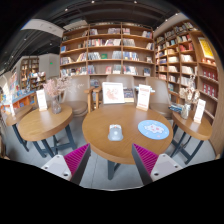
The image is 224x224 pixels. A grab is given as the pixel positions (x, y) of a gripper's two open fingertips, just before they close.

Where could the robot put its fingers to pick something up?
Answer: [[106, 133], [123, 133]]

